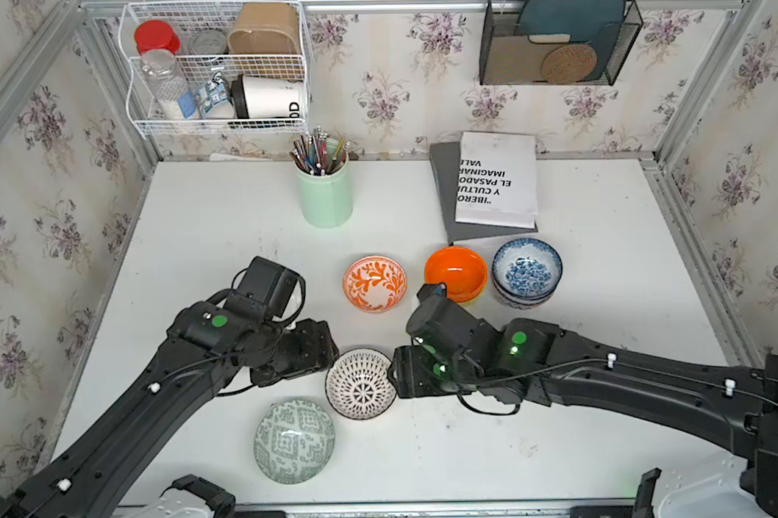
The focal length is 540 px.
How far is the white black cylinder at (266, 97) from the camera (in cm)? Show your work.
Real span ≈ 12.4 cm
Opposite edges: (230, 97), (303, 97)
Span in pixels = 303 − 230 = 73 px
Distance from the camera = focal length × real span ÷ span in pixels = 540 × 12.4 ÷ 73 = 91.7 cm
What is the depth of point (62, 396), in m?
0.927
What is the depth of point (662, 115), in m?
1.198
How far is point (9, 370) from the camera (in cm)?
81.0
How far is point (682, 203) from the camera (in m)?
1.209
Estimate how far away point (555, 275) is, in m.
0.942
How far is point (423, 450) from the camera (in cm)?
82.8
